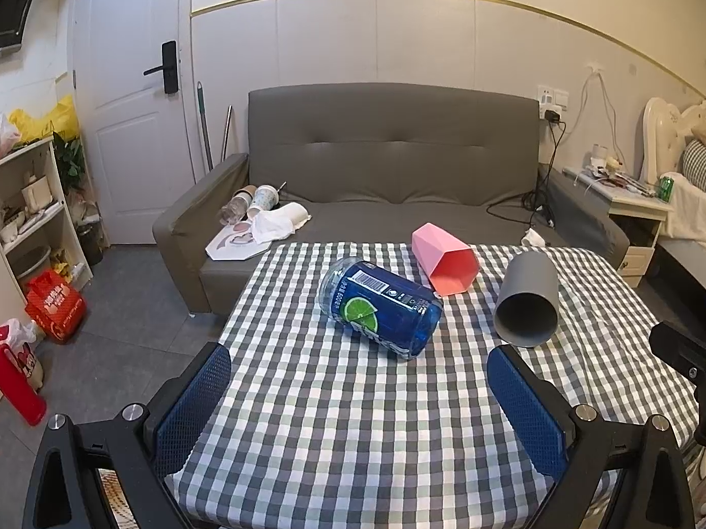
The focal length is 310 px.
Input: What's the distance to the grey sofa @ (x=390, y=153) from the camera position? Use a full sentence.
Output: Seen from the camera, the grey sofa @ (x=390, y=153) lies at a depth of 110.7 cm.
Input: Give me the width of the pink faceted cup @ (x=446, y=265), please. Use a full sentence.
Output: To fit around the pink faceted cup @ (x=446, y=265), the fingers should spread 6.1 cm.
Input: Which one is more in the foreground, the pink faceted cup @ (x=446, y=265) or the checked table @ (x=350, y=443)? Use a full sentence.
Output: Between the pink faceted cup @ (x=446, y=265) and the checked table @ (x=350, y=443), the one more in the foreground is the checked table.
